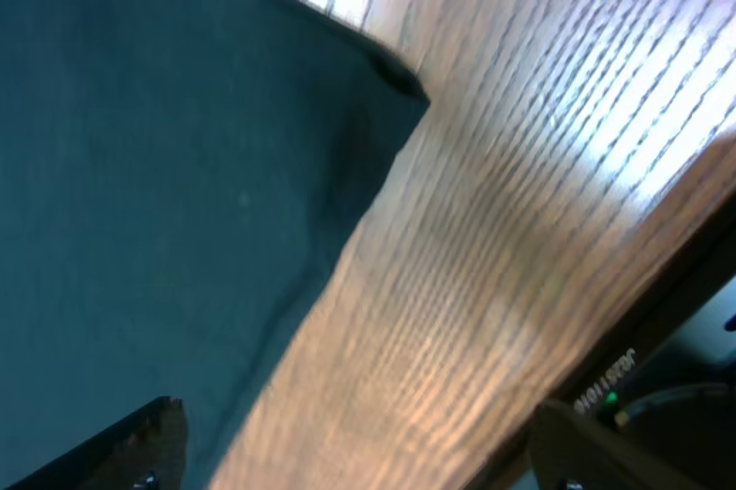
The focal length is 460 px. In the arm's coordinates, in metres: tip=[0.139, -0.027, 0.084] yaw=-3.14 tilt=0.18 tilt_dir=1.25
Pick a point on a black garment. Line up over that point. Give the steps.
Black garment: pixel (155, 141)
Where the gripper would land: (374, 205)
Error right in the picture ≈ -0.080 m
Error up in the picture ≈ 0.023 m
Picture right, in the arm's axes = (cos(yaw), sin(yaw)) = (cos(-3.14), sin(-3.14)) = (-1.000, -0.002)
Picture up, in the arm's axes = (-sin(yaw), cos(yaw)) = (0.002, -1.000)
Move = error right · picture right + error up · picture up = -0.080 · (-1.000, -0.002) + 0.023 · (0.002, -1.000) = (0.080, -0.023) m
New position = tip + move = (0.139, -0.027) + (0.080, -0.023) = (0.219, -0.050) m
Distance to move = √(0.080² + (-0.023)²) = 0.083 m
Already lined up (within 0.02 m)? 0.083 ≥ 0.02, so no
